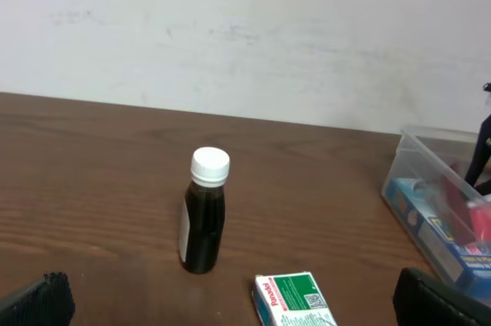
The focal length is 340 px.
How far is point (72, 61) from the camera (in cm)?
56.1
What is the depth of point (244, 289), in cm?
30.3
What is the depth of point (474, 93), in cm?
63.0
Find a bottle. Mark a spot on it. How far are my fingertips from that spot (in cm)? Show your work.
Where the fingertips would meet: pixel (220, 287), depth ≈ 9.5 cm
Bottle: pixel (205, 210), depth ≈ 27.6 cm
Ahead = object depth - fingertip depth = 27.6 - 9.5 = 18.1 cm
Right of the fingertips ≈ -1.4 cm
Down from the fingertips ≈ 0.1 cm
Straight-line distance = √(ahead² + right² + down²) = √(18.1² + (-1.4)² + 0.1²) = 18.2 cm
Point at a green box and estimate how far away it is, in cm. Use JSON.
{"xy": [300, 311], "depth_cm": 25.5}
